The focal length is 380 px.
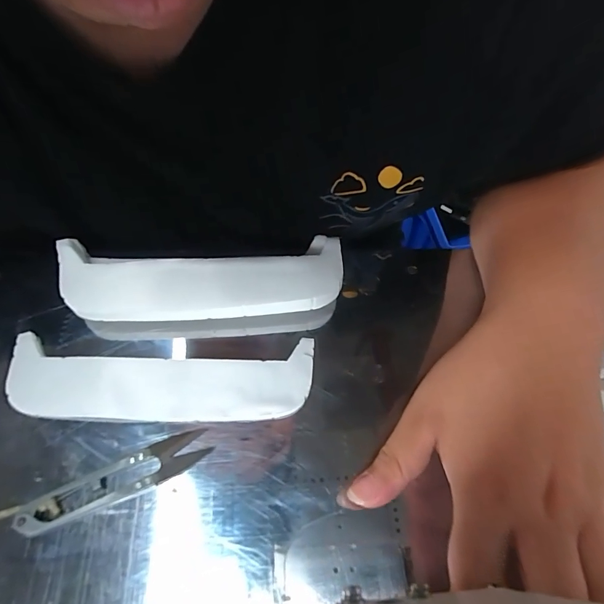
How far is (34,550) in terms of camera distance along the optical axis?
7.93 inches

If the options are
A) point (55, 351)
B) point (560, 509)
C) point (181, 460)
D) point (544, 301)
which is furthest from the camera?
point (55, 351)

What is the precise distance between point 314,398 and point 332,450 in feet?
0.11

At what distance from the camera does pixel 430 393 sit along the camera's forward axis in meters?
0.21

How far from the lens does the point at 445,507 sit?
0.24m

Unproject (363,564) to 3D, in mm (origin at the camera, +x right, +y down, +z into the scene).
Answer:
(34, 144, 207)

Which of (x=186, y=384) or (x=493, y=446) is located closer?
(x=493, y=446)

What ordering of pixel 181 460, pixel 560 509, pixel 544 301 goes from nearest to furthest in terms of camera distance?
pixel 560 509 < pixel 544 301 < pixel 181 460

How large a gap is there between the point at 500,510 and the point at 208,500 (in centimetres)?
15.4

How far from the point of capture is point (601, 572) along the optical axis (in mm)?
172

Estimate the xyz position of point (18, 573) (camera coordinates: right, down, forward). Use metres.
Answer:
(-0.147, 0.141, 0.196)

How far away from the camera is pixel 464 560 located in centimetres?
18.0

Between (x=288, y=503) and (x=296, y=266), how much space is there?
5.98 inches

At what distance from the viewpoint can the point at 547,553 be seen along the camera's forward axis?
171 millimetres

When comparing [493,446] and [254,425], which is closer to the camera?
[493,446]

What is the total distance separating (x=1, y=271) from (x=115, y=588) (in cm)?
23.1

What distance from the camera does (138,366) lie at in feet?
0.82

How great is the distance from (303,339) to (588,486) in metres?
0.17

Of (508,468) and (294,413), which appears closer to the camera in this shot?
(508,468)

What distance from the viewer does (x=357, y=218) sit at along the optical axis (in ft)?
0.92

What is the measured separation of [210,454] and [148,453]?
3.7 centimetres

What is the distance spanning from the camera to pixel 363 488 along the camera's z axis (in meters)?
0.21

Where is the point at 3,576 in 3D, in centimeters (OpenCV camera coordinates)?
(-15.4, 14.2, 19.4)
